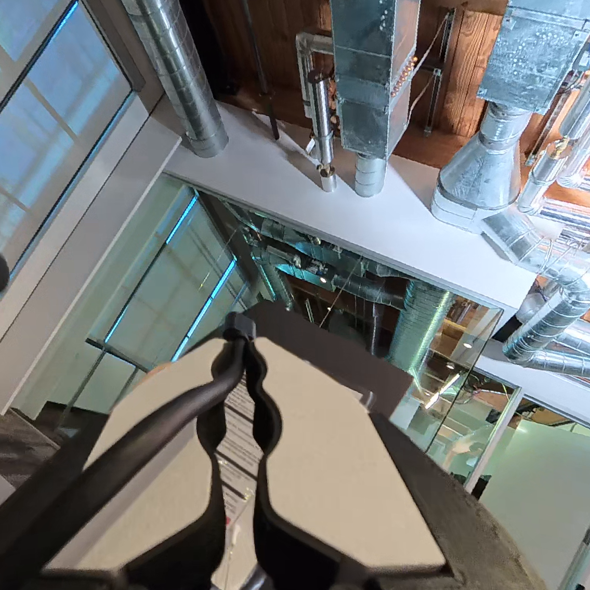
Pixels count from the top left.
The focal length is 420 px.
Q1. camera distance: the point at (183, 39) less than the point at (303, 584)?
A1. no

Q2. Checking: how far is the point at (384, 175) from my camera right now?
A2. 318 cm

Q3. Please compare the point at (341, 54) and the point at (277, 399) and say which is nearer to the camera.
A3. the point at (277, 399)

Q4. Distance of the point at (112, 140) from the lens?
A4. 353 cm

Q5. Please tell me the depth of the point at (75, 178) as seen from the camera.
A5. 337 cm

